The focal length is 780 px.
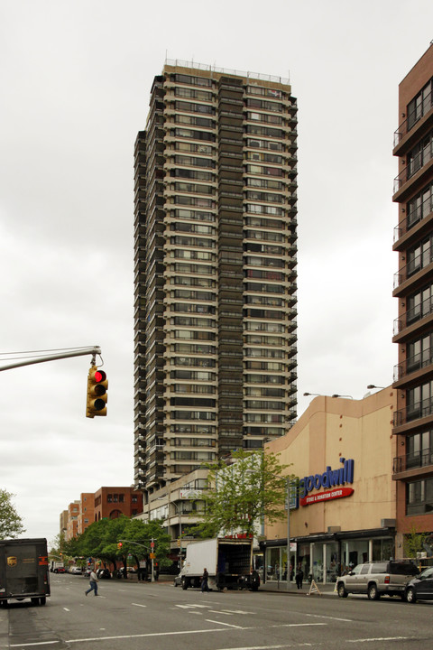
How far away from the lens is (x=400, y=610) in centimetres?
2705

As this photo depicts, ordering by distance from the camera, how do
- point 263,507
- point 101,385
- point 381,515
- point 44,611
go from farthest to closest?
1. point 263,507
2. point 381,515
3. point 44,611
4. point 101,385

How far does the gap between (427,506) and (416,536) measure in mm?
2629

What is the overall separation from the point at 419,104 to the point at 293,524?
36.2 metres

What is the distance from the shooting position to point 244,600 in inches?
1415

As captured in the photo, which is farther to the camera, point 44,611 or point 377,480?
point 377,480

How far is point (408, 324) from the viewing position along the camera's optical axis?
176 ft

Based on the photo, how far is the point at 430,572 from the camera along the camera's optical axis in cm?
3244

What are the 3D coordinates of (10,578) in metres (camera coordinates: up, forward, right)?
(-11.70, 36.28, -9.53)

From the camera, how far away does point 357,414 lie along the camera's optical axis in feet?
188

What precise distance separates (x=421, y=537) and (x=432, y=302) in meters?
14.5

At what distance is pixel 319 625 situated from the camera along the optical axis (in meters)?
21.4

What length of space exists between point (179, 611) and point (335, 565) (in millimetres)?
33386

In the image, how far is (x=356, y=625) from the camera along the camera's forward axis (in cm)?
2100

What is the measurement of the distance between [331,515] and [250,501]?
25.9 ft

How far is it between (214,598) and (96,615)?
13.4m

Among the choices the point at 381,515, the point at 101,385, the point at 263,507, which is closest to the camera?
the point at 101,385

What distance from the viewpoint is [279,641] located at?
17797 mm

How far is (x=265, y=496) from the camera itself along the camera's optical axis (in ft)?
214

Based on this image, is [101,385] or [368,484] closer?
[101,385]

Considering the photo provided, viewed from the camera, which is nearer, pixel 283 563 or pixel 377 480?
pixel 377 480

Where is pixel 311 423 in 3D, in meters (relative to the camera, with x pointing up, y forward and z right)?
(-8.20, 65.12, 7.90)

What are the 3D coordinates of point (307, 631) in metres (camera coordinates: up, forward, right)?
(-7.70, 19.73, 2.28)
